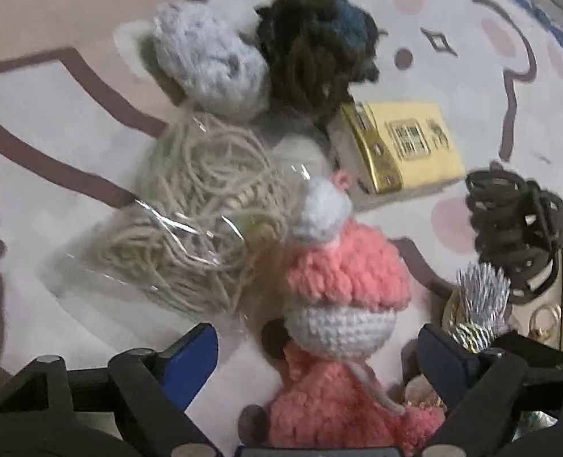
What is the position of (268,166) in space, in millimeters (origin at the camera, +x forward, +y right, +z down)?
(185, -6, -27)

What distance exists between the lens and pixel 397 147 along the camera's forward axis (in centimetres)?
21.9

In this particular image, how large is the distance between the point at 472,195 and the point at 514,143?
0.286 ft

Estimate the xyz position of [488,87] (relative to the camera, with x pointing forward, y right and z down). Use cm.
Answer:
(31.0, 17.0, -12.0)

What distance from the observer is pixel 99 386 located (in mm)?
87

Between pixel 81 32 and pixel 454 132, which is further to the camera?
pixel 454 132

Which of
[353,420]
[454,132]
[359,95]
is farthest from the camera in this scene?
[454,132]

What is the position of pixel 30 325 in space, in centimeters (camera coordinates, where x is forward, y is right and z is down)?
(15.4, -10.7, 4.0)

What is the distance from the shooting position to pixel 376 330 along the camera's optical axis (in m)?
0.156

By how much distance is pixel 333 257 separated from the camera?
152 mm

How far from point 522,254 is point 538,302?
6.5 cm

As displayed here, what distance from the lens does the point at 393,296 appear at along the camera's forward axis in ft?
0.502

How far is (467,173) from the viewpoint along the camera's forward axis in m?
0.267

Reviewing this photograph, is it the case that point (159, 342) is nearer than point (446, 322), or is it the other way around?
point (159, 342)

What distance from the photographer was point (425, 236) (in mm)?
238

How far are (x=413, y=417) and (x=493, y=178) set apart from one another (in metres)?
0.173

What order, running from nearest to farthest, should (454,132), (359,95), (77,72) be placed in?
(77,72), (359,95), (454,132)

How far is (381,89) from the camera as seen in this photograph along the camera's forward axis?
26.3cm

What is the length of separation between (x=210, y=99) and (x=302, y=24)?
5.7cm

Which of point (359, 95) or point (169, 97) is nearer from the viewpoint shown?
point (169, 97)

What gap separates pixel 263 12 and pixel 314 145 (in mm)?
80

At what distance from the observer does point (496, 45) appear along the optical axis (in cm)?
33.4

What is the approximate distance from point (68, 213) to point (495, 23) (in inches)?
15.81
